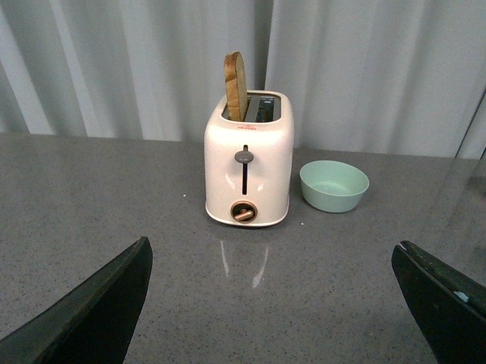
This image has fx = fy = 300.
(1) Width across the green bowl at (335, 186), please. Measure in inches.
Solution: about 4.4 in
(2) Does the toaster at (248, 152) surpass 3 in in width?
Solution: yes
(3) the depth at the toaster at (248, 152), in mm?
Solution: about 388 mm
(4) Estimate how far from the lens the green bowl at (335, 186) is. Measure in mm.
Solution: about 581 mm
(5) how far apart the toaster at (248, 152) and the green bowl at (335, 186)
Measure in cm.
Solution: about 26.0 cm
